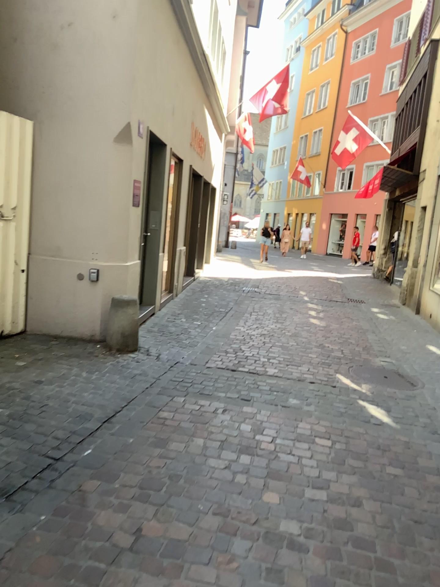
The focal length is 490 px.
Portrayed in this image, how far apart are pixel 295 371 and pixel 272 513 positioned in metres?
2.47

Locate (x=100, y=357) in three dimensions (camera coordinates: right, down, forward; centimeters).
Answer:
(-114, 63, 463)

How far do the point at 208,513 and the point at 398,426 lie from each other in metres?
1.97

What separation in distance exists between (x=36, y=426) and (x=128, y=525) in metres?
1.17

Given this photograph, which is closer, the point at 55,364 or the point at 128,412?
the point at 128,412

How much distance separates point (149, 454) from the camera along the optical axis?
286 centimetres

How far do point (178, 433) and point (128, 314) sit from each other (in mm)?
1926

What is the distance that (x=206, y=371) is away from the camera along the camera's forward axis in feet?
15.0

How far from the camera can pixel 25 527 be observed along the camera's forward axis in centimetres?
213

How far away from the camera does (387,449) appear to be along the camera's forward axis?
327cm

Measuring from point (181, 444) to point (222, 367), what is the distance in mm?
1772

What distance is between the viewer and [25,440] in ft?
9.43

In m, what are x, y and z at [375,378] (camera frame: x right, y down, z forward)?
(1.53, 0.86, 4.82)

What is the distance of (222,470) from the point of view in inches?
108

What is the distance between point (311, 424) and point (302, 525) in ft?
4.19

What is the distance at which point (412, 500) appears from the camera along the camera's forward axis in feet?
8.73

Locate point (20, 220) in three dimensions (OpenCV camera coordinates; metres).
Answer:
(-2.03, -0.72, 4.93)

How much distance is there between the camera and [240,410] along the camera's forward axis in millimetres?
3689

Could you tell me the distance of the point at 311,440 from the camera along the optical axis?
3273mm
